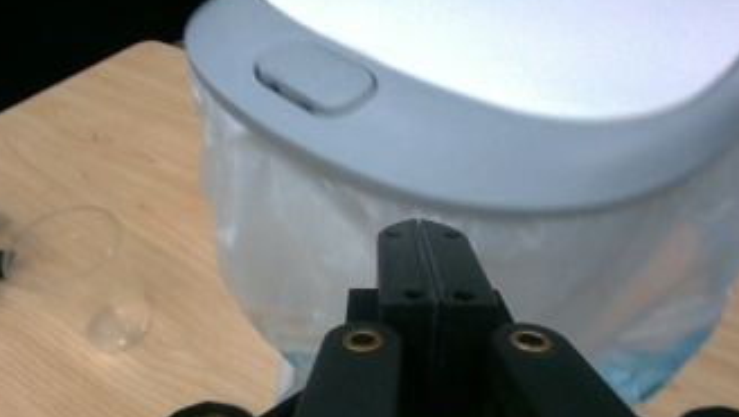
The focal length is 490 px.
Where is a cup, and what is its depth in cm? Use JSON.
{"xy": [66, 262], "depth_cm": 34.6}
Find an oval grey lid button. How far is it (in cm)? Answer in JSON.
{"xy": [314, 77], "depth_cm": 13.7}
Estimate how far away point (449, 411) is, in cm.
8.2
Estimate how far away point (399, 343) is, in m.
0.07
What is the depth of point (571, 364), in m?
0.07
